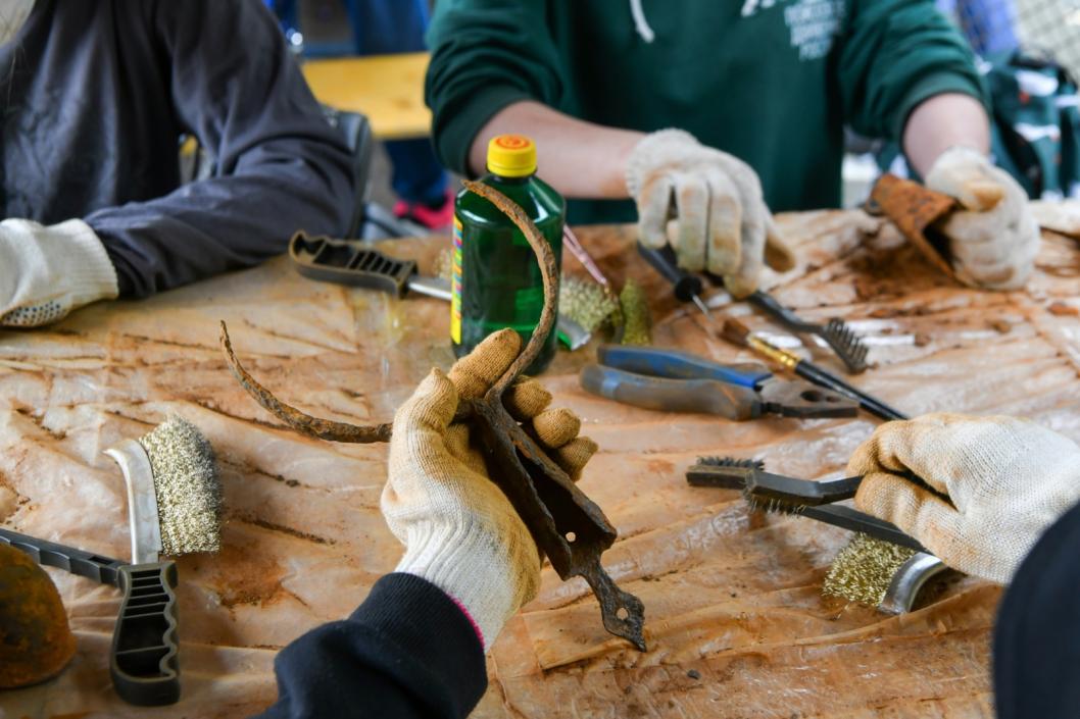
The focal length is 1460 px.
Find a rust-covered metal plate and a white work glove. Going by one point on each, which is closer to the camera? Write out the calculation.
Rust-covered metal plate: pixel (915, 215), depth ≈ 111.4 cm
White work glove: pixel (464, 490), depth ≈ 76.0 cm
Comparison: 76.0 < 111.4
Closer: white work glove
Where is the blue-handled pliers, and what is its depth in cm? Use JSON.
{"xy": [705, 386], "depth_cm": 95.4}
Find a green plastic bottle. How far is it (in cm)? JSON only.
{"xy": [502, 252], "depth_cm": 95.9}
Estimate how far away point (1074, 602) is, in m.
0.585
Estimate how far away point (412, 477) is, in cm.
76.0
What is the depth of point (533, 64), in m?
1.234
